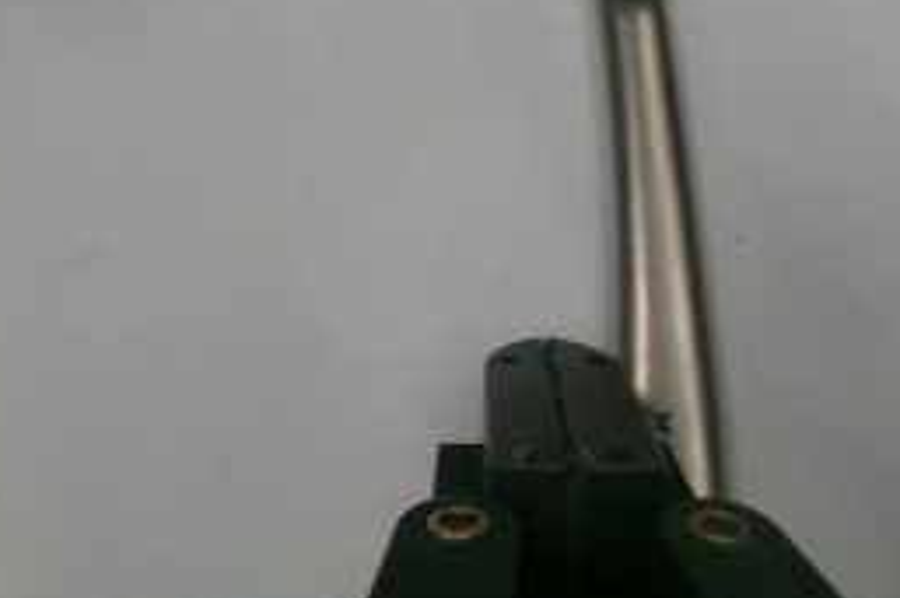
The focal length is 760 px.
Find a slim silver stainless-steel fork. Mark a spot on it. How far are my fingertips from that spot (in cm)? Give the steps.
Where the fingertips would meet: at (528, 387), depth ~ 11.2 cm
Slim silver stainless-steel fork: at (667, 340), depth ~ 10.4 cm
Ahead = object depth - fingertip depth = 10.4 - 11.2 = -0.8 cm
Right of the fingertips ~ 1.8 cm
Down from the fingertips ~ -0.7 cm
Straight-line distance = sqrt(ahead**2 + right**2 + down**2) = sqrt((-0.8)**2 + 1.8**2 + (-0.7)**2) = 2.1 cm
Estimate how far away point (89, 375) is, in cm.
12.2
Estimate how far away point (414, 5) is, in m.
0.138
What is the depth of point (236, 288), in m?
0.124
